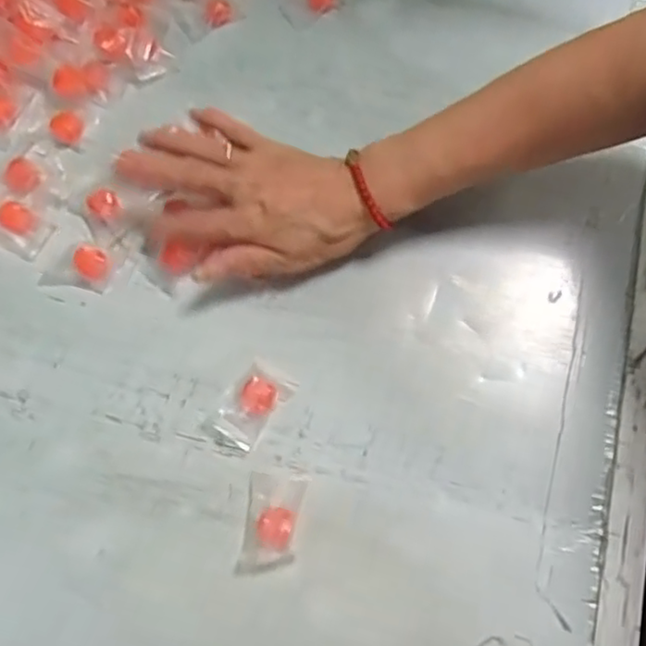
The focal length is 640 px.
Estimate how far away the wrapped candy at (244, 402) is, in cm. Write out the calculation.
Edge pixels: (276, 371), (221, 446)
Physical size: about 5.6 cm
Apparent size = sqrt((276 - 221)^2 + (446 - 371)^2) = 93 px
Depth = focal length * physical size / apparent size = 640 * 5.6 / 93 = 38.5 cm
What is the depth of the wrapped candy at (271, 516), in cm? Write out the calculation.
Edge pixels: (280, 472), (264, 571)
Physical size: about 5.7 cm
Apparent size = sqrt((280 - 264)^2 + (571 - 472)^2) = 100 px
Depth = focal length * physical size / apparent size = 640 * 5.7 / 100 = 36.5 cm
